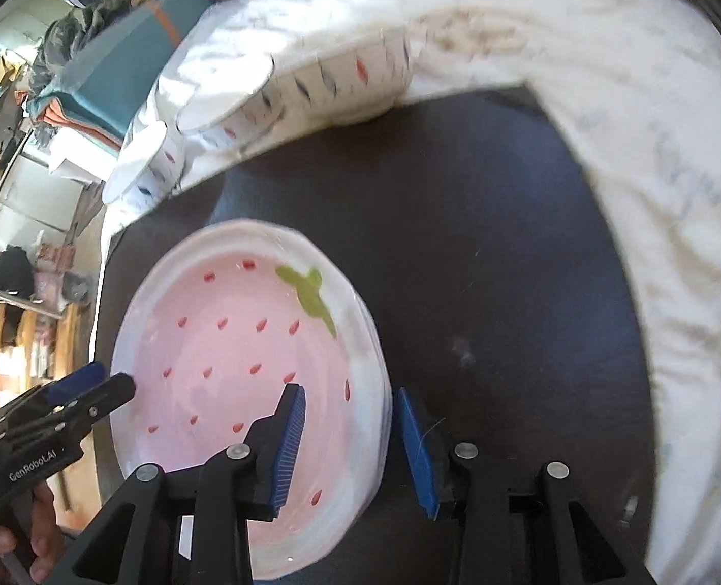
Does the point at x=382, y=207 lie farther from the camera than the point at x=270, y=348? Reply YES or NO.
YES

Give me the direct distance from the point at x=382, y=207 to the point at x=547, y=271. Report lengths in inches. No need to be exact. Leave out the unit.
4

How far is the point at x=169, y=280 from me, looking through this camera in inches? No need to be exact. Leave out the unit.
7

